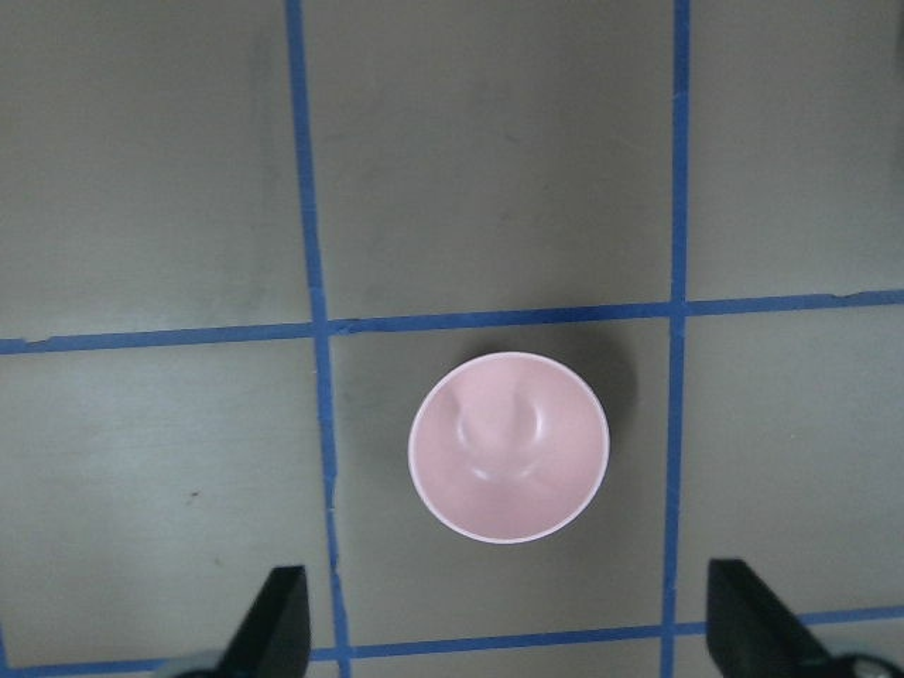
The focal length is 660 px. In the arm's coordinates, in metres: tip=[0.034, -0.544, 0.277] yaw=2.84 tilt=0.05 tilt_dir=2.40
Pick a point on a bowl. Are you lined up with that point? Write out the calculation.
Bowl: pixel (510, 431)
Where the gripper would land: (458, 378)
Gap right in the image ≈ 0.035 m
Gap up in the image ≈ -0.038 m
Image right, in the arm's axes = (cos(yaw), sin(yaw)) = (cos(2.84), sin(2.84)) = (-0.955, 0.297)
Image up, in the arm's axes = (-sin(yaw), cos(yaw)) = (-0.297, -0.955)
Move = gap right * image right + gap up * image up = 0.035 * (-0.955, 0.297) + (-0.038) * (-0.297, -0.955) = (-0.022, 0.047) m
New position = tip + move = (0.034, -0.544) + (-0.022, 0.047) = (0.012, -0.497) m
Length of the move = sqrt((-0.022)^2 + 0.047^2) = 0.052 m
Lined up (within 0.02 m)? 0.052 >= 0.02, so no
